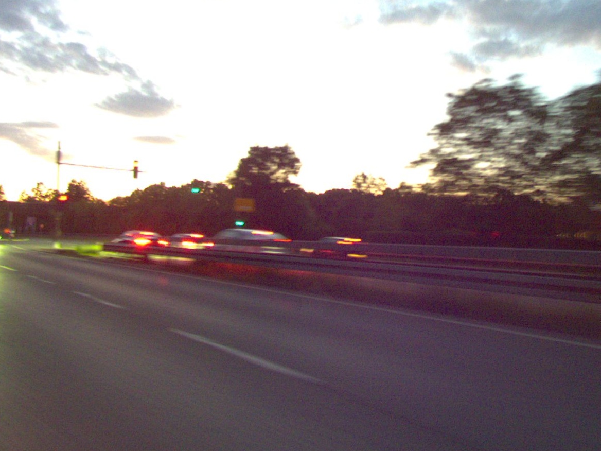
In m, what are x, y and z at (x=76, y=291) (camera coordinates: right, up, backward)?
(-5.34, -1.53, -13.03)

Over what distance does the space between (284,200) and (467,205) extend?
2345 centimetres

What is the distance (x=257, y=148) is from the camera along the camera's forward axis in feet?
182

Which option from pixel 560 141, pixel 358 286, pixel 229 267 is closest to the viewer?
pixel 358 286

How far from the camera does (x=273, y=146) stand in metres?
58.2

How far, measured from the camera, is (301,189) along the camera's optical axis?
59.1m

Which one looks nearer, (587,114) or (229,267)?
(229,267)

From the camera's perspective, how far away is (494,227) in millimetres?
40256

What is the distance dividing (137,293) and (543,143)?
94.8 ft

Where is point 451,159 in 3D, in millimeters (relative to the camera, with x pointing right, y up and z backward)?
(9997, 4243, -33183)

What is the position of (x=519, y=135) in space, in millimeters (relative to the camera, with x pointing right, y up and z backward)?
(14572, 5829, -32884)

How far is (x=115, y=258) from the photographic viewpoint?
25.6 m

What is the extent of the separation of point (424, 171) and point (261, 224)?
72.9 feet

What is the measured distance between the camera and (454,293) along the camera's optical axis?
9.95 meters

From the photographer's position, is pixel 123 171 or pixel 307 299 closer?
pixel 307 299

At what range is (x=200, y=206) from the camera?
64.5 m

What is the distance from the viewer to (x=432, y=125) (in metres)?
37.3

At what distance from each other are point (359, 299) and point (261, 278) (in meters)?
4.31

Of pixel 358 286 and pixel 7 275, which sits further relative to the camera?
pixel 7 275

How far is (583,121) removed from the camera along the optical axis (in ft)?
93.5

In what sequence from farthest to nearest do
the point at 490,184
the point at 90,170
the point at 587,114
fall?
the point at 90,170, the point at 490,184, the point at 587,114

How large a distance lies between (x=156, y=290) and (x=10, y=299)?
2.97 meters

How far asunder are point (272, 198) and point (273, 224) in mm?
4362
